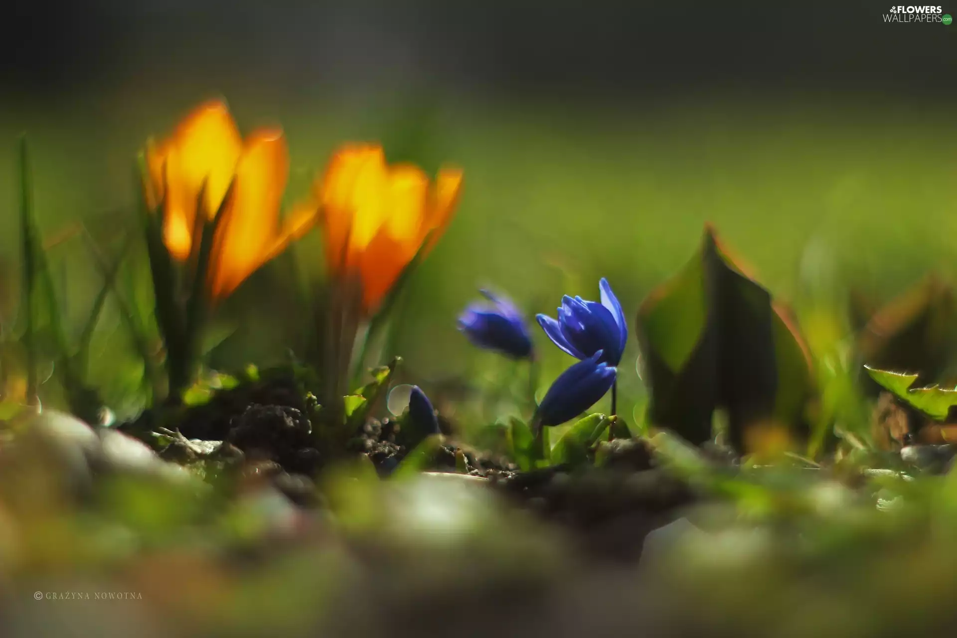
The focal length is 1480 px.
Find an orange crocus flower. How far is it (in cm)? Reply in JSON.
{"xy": [215, 171], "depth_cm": 36.7}
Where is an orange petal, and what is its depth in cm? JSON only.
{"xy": [251, 212], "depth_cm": 36.9}
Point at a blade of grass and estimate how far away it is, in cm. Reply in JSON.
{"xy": [28, 267], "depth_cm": 35.8}
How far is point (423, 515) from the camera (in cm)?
25.4
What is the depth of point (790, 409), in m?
0.370
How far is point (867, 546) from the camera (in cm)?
24.9
